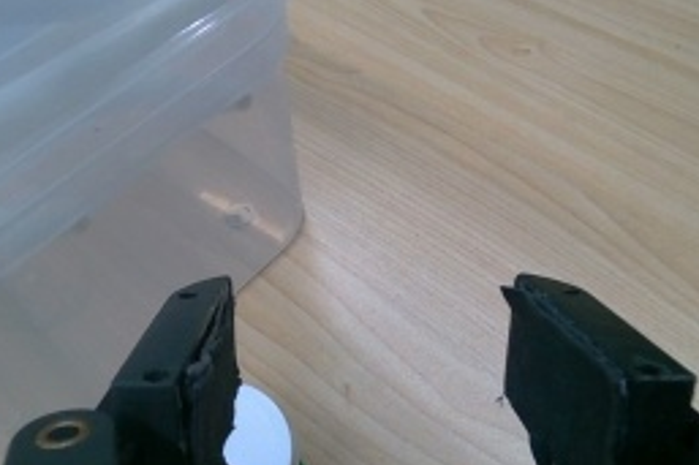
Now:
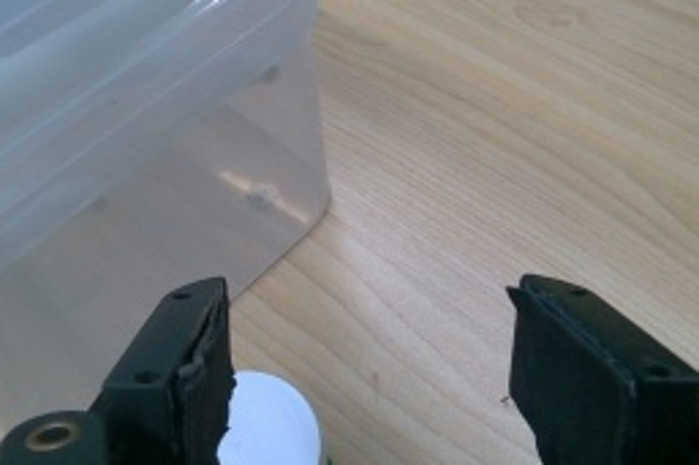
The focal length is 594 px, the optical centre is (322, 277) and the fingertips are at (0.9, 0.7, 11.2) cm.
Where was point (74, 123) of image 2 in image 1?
[61, 148]
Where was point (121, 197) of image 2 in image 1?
[102, 218]
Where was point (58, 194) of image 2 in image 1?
[44, 215]
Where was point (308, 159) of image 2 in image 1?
[283, 180]
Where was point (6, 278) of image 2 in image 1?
out of view
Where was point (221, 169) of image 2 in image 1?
[200, 190]
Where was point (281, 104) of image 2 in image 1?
[256, 129]
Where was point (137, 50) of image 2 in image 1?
[120, 81]
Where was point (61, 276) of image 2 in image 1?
[44, 294]
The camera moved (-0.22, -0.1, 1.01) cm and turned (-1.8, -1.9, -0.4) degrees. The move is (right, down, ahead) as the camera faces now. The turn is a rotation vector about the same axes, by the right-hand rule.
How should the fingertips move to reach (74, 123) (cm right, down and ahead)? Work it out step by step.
In image 1: (61, 148)
Lens distortion: small
Without the rotation = (61, 148) rotated by (1.8, 1.9, 0.4) degrees = (83, 129)
Disparity in x = 83 − 74 = 9 px, too small to triangulate
Estimated depth ≈ 13.0 cm
Right of the camera = (x − centre x) × depth / focal length = (74 − 322) × 13.0 / 594 = -5.4 cm
Down from the camera = (y − centre y) × depth / focal length = (123 − 277) × 13.0 / 594 = -3.4 cm
From the fingertips = (right, down, depth) − fingertips = (-5.4, -3.4, 13.0) − (0.9, 0.7, 11.2) = (-6.3, -4.1, 1.8) cm
Between the fingers? no
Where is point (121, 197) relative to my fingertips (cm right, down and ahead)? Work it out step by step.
In image 1: (102, 218)
Lens distortion: small
Without the rotation = (102, 218) rotated by (1.8, 1.9, 0.4) degrees = (124, 198)
Disparity in x = 124 − 121 = 3 px, too small to triangulate
Estimated depth ≈ 15.2 cm
Right of the camera = (x − centre x) × depth / focal length = (121 − 322) × 15.2 / 594 = -5.1 cm
Down from the camera = (y − centre y) × depth / focal length = (197 − 277) × 15.2 / 594 = -2.0 cm
From the fingertips = (right, down, depth) − fingertips = (-5.1, -2.0, 15.2) − (0.9, 0.7, 11.2) = (-6.0, -2.7, 4.0) cm
Between the fingers? no
